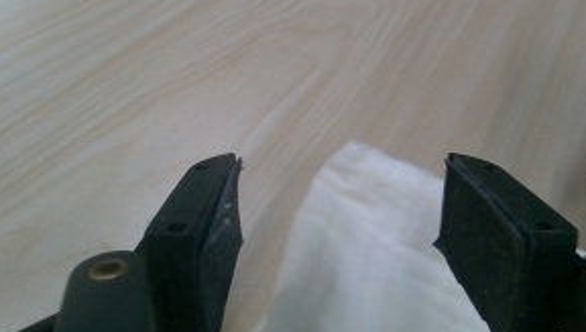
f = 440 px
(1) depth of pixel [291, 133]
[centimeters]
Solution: Approx. 17.3 centimeters
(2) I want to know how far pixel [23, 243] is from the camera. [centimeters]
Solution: Approx. 12.9 centimeters
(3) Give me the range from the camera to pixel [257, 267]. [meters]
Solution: Approx. 0.144 meters
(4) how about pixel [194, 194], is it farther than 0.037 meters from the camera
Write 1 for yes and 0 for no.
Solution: 1
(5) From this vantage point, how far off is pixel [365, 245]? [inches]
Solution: Approx. 6.2 inches
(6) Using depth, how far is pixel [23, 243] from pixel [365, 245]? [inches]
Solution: Approx. 4.3 inches
